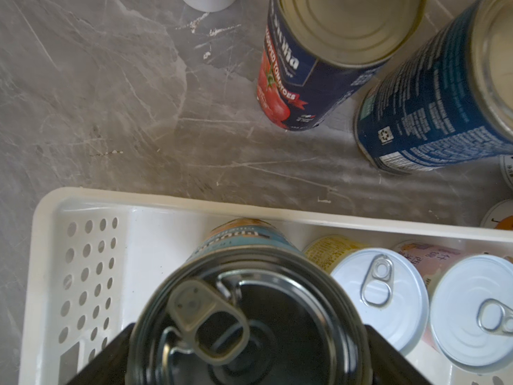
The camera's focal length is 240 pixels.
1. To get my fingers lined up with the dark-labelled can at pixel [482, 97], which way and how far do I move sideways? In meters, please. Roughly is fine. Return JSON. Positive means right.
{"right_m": 0.11}
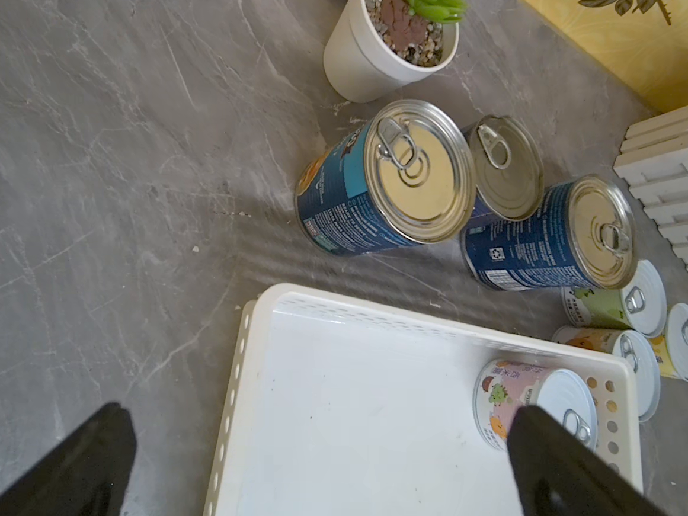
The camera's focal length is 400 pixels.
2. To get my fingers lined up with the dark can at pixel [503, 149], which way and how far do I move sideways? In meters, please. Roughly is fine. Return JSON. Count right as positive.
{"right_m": 0.14}
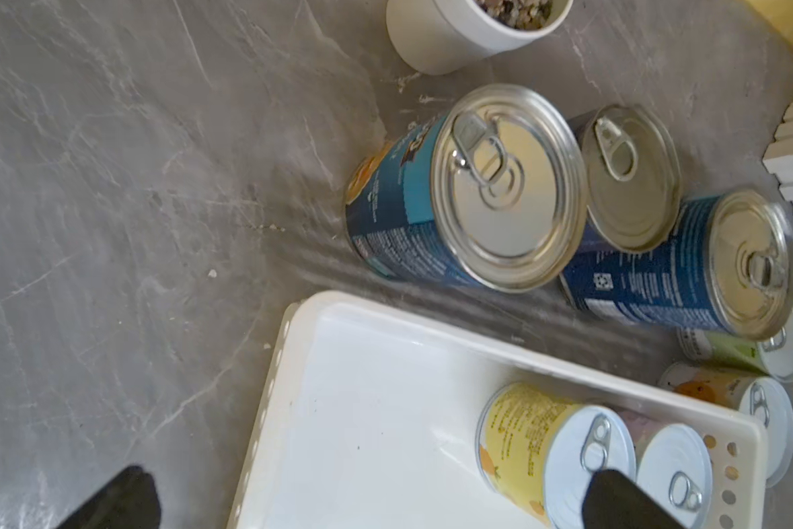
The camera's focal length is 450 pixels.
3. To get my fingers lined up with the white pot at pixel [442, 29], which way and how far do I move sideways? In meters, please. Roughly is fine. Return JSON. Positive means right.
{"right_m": 0.05}
